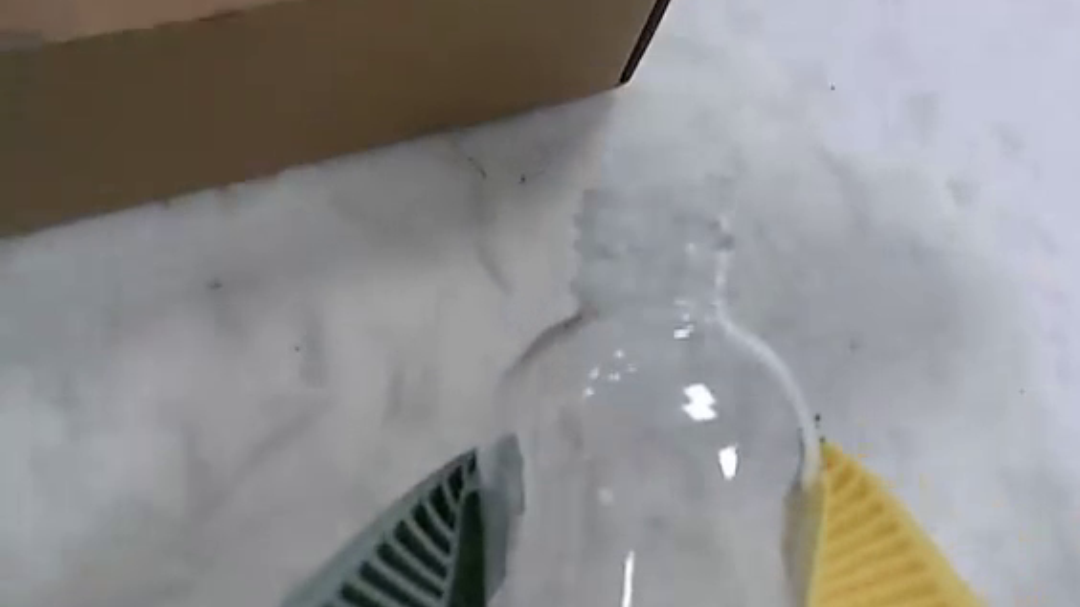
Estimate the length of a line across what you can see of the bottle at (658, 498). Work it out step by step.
True size ≈ 4.0 cm
Edges: (524, 488), (784, 508)
Apparent size = √((784 - 524)² + (508 - 488)²) = 261 px
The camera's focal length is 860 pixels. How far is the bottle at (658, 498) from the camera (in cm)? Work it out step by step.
Distance from the camera = focal length · true size / apparent size = 860 · 4.0 / 261 = 13.2 cm
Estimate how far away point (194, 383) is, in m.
0.16
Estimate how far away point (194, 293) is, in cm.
16.9
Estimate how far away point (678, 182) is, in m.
0.20
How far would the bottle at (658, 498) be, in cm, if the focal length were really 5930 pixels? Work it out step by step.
Distance from the camera = focal length · true size / apparent size = 5930 · 4.0 / 261 = 90.9 cm
